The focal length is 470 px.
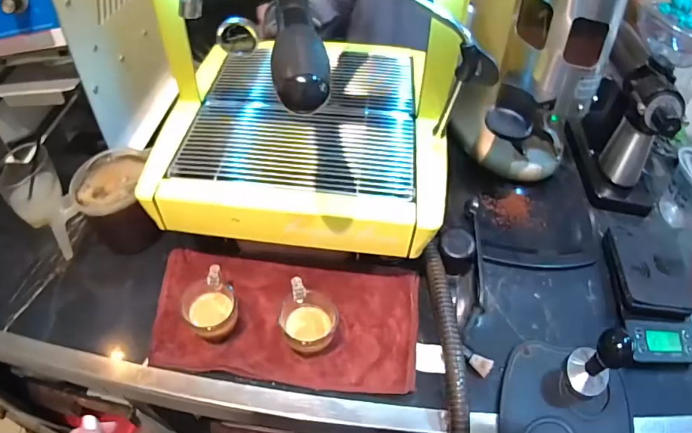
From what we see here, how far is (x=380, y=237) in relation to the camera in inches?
17.08

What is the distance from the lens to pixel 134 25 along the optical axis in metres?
0.56

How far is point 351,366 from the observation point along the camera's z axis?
0.46 m

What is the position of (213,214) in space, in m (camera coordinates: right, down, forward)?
(-0.128, -0.002, 0.441)

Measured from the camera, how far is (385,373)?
450mm

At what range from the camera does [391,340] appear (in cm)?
47.6

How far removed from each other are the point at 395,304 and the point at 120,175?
35.4 cm

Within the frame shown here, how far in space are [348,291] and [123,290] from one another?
26.9 centimetres

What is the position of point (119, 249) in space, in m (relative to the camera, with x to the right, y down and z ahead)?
(-0.285, 0.039, 0.540)

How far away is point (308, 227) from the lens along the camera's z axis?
436 millimetres

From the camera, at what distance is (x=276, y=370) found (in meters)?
0.45

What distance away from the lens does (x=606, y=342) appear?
39.8 cm

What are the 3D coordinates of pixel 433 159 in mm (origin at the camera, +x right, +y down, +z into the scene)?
(91, -59, 475)

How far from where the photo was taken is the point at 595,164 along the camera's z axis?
0.66 metres

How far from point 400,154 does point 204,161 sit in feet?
0.67
